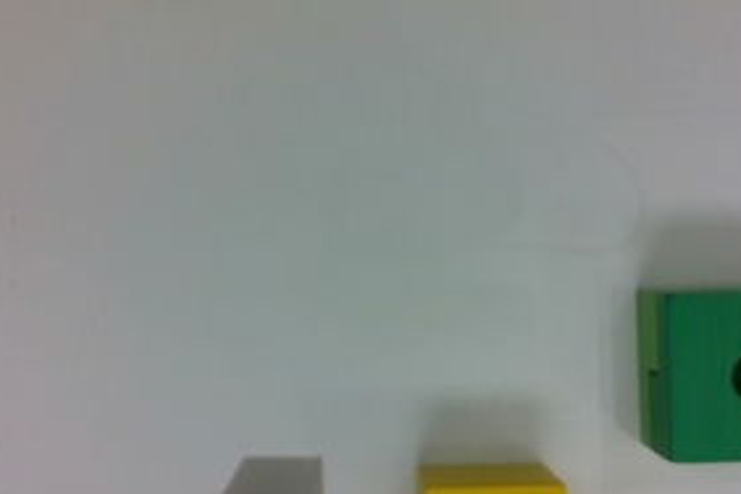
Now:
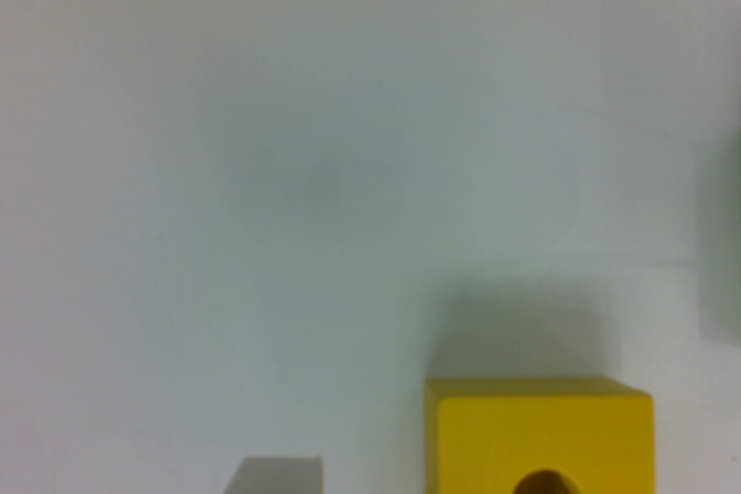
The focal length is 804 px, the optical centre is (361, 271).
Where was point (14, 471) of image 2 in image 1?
out of view
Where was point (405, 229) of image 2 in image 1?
[400, 364]
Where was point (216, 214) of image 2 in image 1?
[289, 356]
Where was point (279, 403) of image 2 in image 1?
[328, 467]
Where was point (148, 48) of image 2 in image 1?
[249, 261]
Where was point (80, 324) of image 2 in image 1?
[211, 422]
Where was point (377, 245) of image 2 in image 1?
[384, 373]
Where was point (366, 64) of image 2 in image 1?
[376, 267]
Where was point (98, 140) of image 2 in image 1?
[220, 315]
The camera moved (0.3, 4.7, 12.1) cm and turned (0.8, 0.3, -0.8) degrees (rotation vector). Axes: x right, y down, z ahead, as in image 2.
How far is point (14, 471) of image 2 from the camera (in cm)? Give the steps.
Match in image 1: out of view, so can't triangulate
Estimated depth: about 17.2 cm
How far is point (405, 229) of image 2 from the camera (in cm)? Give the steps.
Match in image 1: (400, 364)
Lens distortion: small
Corrected for the turn = (400, 364) rotated by (-0.8, -0.3, 0.8) degrees = (394, 376)
Disparity in y = 376 - 229 = 147 px
Pixels from centre = 376 - 271 = 105 px
Depth = (focal length * move down - pixels from centre * move ahead) / disparity = (804 * 4.7 - 105 * 12.1) / 147 = (3778.8 - 1270.5) / 147 = 2508.3 / 147 = 17.1 cm
